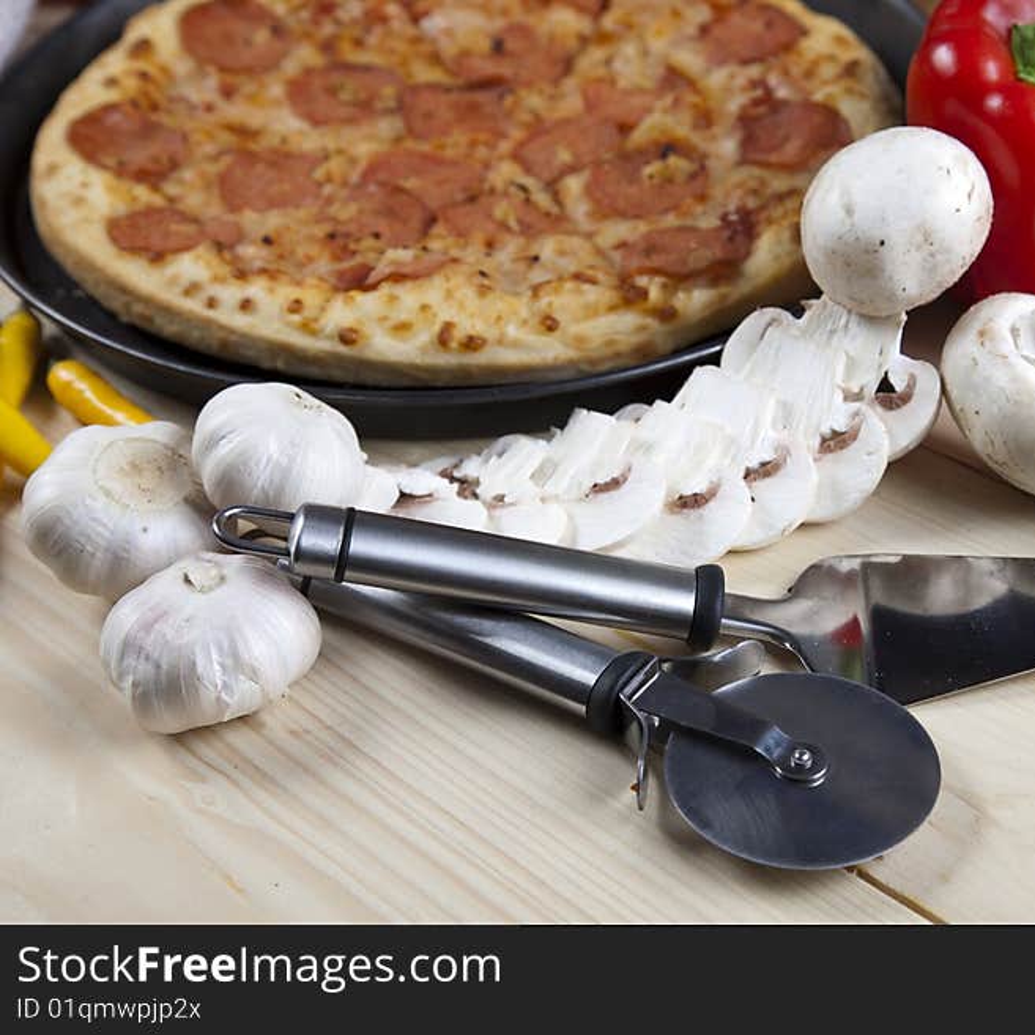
<question>distance from camera to the yellow chili pepper at pixel (92, 396) in centimeters? Just the number.</question>
<answer>65.0</answer>
<question>Estimate the distance from the camera to the mushroom slice at pixel (821, 418). Use centimeters. Just the number.</question>
<answer>61.9</answer>
<question>Give an estimate of the distance between the pepperoni slice at pixel (689, 249) and the pizza server at pixel (812, 623). Use centimeters. Just the number.</question>
<answer>13.2</answer>
<question>How far does the pizza server at pixel (812, 623) lie from the point of view of this shot in centimeters? Just the number.</question>
<answer>58.4</answer>
<question>Checking: how far is point (49, 744) from my camera right now in centimeters? Just the number.</question>
<answer>56.5</answer>
<question>Need the closer of the pepperoni slice at pixel (689, 249) and point (610, 684) to the camera.</question>
<answer>point (610, 684)</answer>
<question>Is point (251, 70) at a shallower depth than point (703, 646)? Yes or no?</question>
<answer>No.</answer>
